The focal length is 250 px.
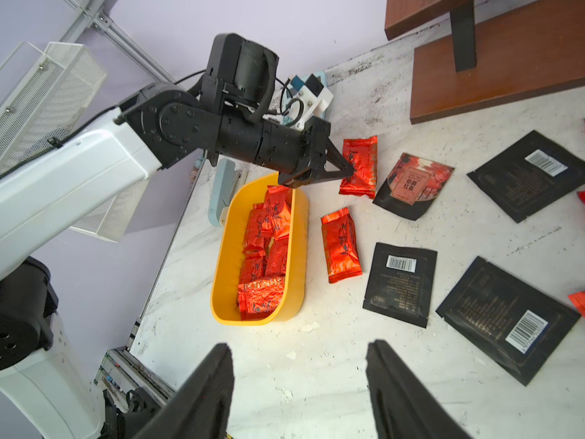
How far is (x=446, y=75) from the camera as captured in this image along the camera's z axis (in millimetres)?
374

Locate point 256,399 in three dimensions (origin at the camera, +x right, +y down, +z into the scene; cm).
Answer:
(-5.4, 25.2, 37.6)

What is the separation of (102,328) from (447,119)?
905 millimetres

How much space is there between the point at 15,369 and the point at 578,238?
603mm

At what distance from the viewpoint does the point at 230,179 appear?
582mm

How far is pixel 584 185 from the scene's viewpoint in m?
0.250

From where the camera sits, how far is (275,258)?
0.428 metres

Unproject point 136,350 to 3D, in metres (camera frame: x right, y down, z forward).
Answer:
(-0.382, 0.298, 0.615)

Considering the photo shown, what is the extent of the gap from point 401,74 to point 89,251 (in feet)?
2.697

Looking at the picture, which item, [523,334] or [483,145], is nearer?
[523,334]

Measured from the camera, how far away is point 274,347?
393mm

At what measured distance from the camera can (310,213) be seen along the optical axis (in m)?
0.452

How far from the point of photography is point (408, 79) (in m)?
0.434

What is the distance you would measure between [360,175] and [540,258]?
0.227m

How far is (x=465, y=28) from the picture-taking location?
312 mm

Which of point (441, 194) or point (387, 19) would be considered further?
point (441, 194)

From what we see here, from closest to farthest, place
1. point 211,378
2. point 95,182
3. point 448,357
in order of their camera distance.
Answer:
point 211,378, point 95,182, point 448,357
